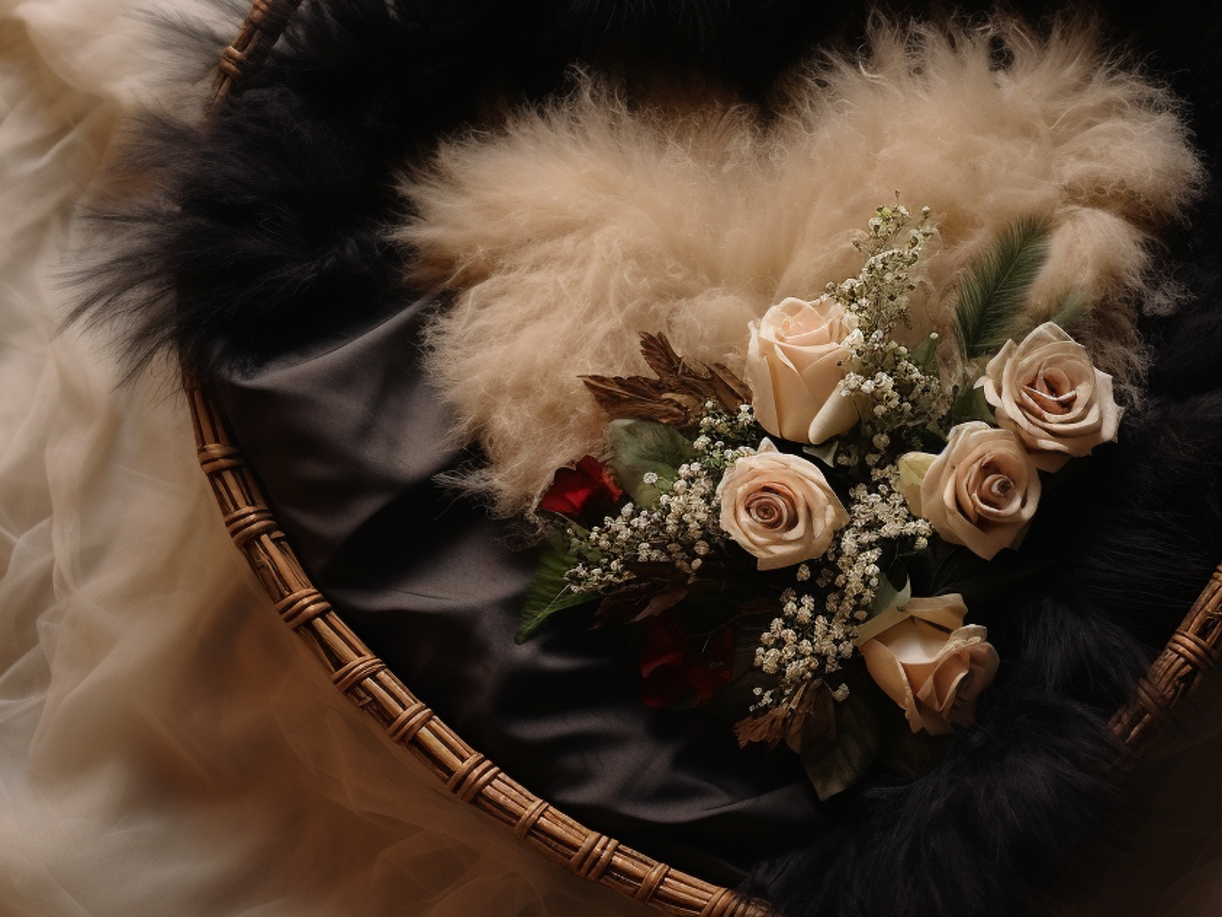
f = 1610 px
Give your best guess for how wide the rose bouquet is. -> 23.0 centimeters.
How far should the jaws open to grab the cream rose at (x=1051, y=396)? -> 5.2 centimeters.
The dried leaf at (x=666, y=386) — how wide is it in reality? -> 3.7 centimeters.
